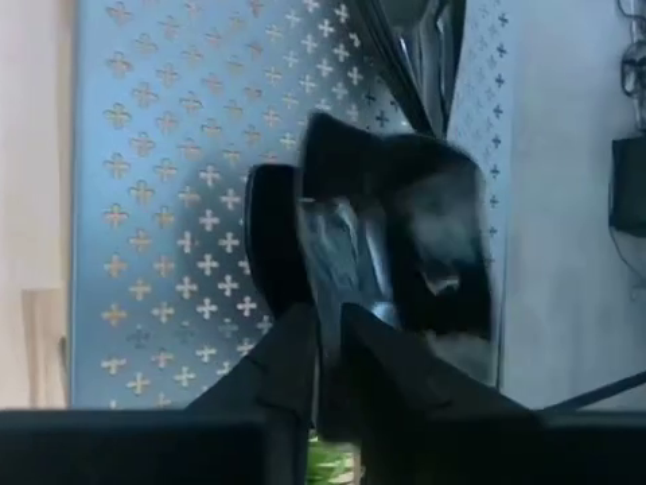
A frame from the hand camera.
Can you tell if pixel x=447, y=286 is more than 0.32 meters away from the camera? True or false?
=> false
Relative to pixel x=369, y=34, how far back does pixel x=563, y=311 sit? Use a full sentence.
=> How much farther pixel x=563, y=311 is than pixel x=369, y=34 from the camera: 1.99 meters.
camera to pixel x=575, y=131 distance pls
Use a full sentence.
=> The distance between the camera and pixel x=575, y=131 comes out to 2.29 meters.
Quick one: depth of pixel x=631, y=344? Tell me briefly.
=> The z-distance from the camera to pixel x=631, y=344 is 2.52 meters.
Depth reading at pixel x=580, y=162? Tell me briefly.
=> The image puts pixel x=580, y=162 at a depth of 2.31 meters.
